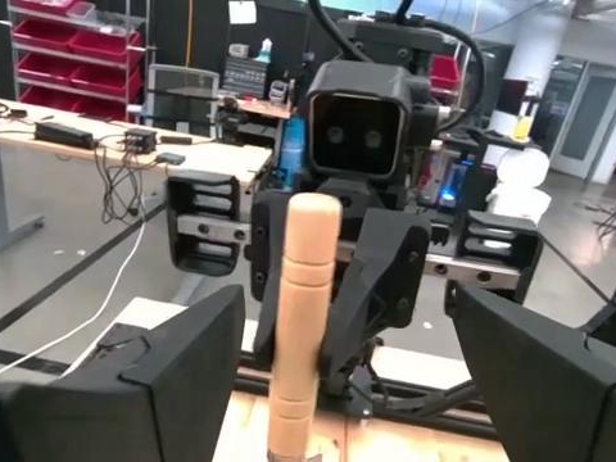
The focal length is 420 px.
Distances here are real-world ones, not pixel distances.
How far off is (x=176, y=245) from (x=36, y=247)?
111.70 inches

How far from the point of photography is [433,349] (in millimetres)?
2350

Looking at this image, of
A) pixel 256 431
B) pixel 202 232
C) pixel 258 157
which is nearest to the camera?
pixel 202 232

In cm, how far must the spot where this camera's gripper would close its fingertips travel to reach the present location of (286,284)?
3.0

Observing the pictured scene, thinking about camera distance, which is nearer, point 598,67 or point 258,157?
point 258,157

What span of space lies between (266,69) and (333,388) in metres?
4.53

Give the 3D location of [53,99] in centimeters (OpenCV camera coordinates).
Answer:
(-280.0, -144.5, 459.0)

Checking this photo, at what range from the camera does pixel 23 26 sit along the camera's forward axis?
436.3 centimetres

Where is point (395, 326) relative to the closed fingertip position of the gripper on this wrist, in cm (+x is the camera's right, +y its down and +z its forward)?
(3.0, 2.6, 9.0)

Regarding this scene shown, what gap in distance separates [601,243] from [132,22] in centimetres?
567.5

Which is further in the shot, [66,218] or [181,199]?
[66,218]

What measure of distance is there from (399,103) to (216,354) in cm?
13.8

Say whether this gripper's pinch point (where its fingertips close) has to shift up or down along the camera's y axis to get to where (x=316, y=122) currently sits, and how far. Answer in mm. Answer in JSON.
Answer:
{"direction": "up", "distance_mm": 72}

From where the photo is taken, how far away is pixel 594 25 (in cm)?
491.6

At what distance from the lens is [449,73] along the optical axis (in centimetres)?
433.2

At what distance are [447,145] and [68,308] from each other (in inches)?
131.84

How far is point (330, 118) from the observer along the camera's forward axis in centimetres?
19.6

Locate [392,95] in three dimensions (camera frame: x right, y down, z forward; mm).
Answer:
(36, -59, 180)

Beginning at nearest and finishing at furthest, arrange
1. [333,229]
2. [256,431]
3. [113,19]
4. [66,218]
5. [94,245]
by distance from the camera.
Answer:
[333,229] → [256,431] → [94,245] → [66,218] → [113,19]

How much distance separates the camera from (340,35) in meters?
0.23

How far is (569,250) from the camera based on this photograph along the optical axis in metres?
4.12

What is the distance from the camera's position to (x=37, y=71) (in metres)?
4.50

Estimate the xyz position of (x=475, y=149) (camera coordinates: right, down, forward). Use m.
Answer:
(1.525, -0.740, 3.750)

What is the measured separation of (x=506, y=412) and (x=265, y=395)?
24.23 inches

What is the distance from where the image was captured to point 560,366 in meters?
0.07

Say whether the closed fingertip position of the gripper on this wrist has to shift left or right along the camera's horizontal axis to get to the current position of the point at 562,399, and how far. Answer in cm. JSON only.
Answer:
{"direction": "right", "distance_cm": 2.9}
